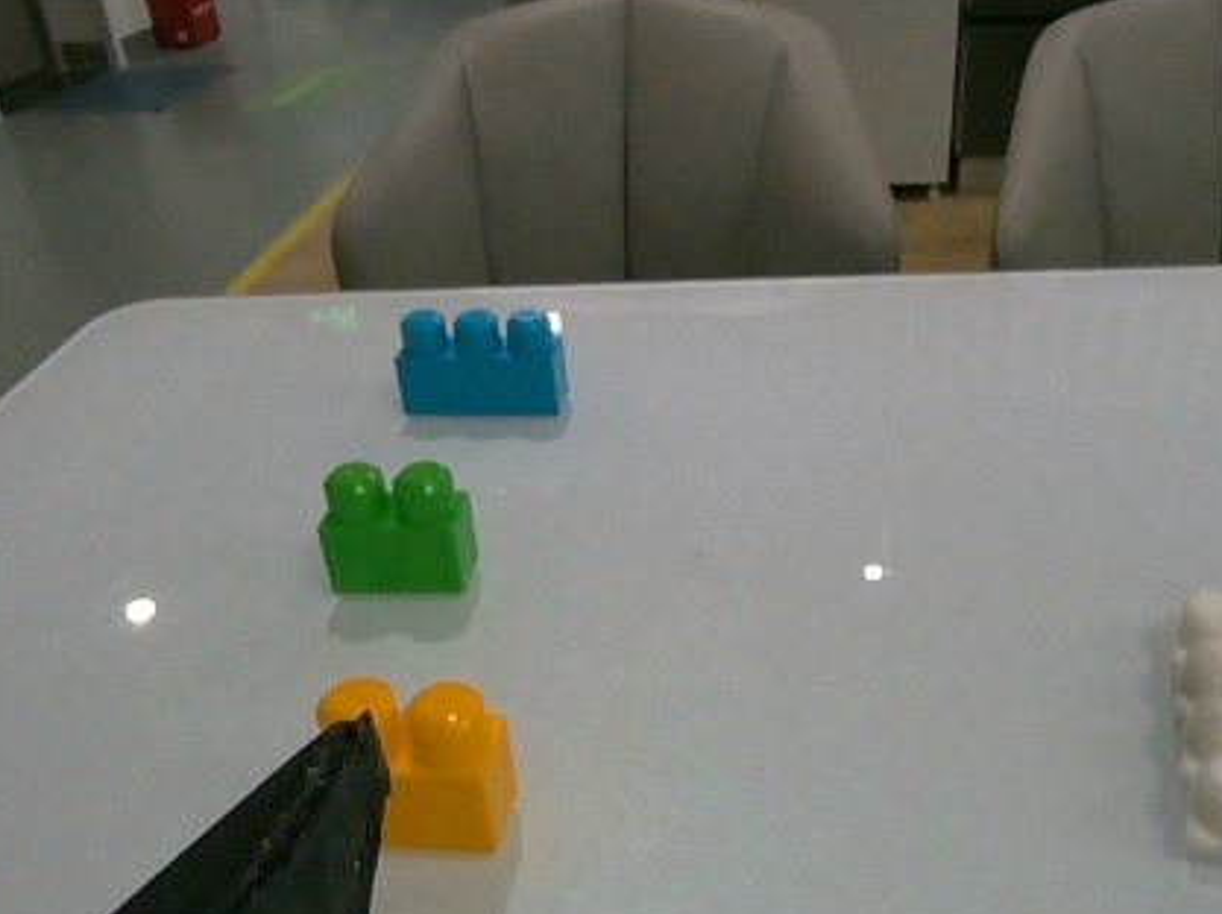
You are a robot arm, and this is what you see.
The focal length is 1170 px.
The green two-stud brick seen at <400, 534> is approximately 7.0 centimeters in width.
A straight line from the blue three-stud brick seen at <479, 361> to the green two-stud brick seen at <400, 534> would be 17.9 centimeters long.
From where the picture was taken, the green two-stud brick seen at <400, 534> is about 53.1 centimeters away.
